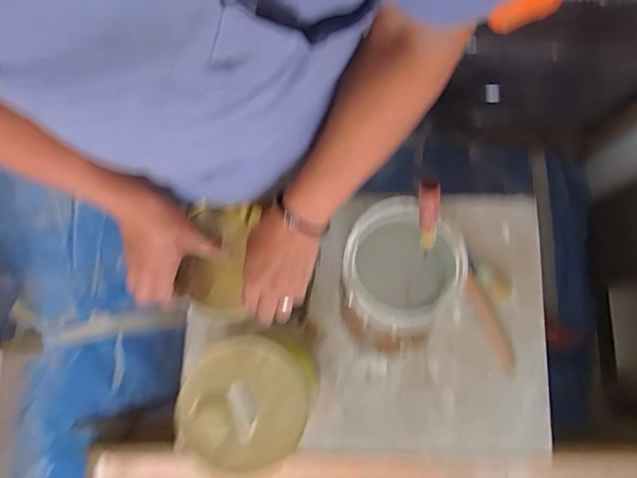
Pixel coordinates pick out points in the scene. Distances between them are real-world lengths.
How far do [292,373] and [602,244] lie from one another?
967 millimetres

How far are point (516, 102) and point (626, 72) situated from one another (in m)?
0.313

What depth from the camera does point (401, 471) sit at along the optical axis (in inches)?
35.32

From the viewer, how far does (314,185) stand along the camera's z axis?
0.494 metres

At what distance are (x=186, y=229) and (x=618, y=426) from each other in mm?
1181

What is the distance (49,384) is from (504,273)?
3.961 ft

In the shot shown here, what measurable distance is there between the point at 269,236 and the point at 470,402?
467 millimetres

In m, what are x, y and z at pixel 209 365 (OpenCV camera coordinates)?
(-0.138, 0.162, 0.656)

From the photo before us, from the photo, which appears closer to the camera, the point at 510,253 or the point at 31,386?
the point at 510,253

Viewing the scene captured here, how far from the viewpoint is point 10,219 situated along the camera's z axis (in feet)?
4.766

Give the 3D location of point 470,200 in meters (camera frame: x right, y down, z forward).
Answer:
(0.269, -0.068, 0.839)

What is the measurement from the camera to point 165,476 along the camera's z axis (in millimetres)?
978

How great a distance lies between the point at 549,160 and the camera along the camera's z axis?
4.206ft

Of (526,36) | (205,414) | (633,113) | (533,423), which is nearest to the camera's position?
(205,414)

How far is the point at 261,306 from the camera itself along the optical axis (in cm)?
58.8

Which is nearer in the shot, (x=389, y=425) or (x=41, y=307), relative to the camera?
(x=389, y=425)

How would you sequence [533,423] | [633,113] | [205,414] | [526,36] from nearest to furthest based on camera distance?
[205,414], [533,423], [633,113], [526,36]

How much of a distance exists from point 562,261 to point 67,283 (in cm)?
137.3

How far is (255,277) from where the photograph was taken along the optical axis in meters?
0.564

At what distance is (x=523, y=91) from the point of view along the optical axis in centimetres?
132.1

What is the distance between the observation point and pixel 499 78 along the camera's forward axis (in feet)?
4.432

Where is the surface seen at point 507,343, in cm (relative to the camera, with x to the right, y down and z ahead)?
(31.6, 17.4, 80.5)

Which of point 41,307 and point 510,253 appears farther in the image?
point 41,307
